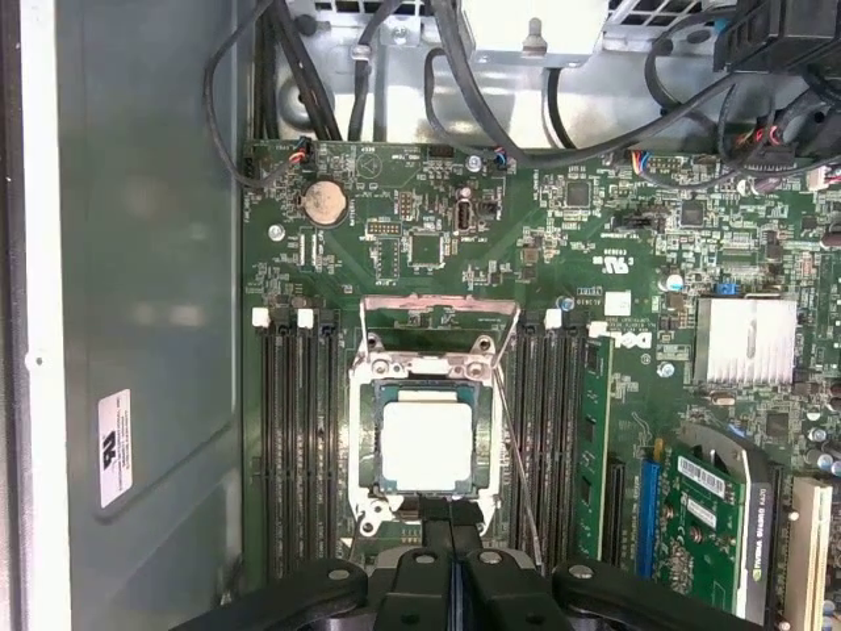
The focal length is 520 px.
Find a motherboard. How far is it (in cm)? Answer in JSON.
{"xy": [454, 309], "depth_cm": 25.8}
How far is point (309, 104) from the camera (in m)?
0.258
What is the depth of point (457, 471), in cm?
25.7
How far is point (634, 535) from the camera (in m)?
0.270
